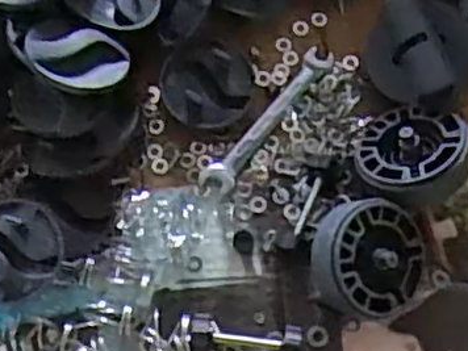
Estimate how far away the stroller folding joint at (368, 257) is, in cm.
43.5
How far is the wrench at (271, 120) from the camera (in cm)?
48.6
